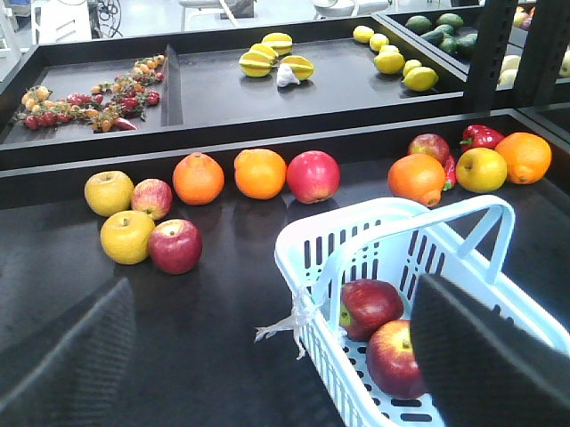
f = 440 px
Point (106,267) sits 0.68 m from the camera.
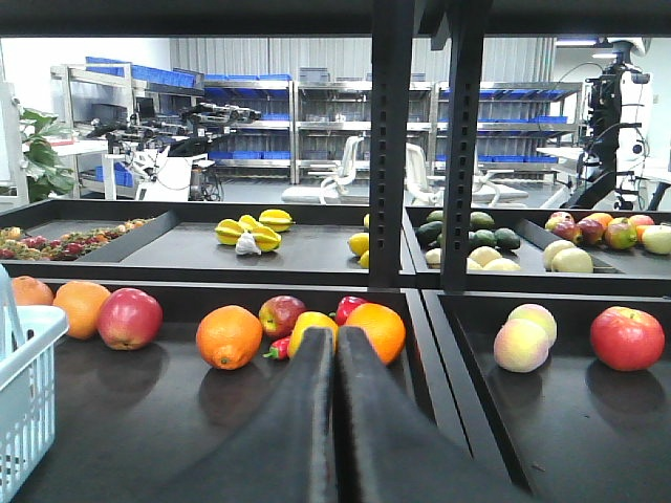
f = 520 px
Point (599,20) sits 1.06 m from the camera.
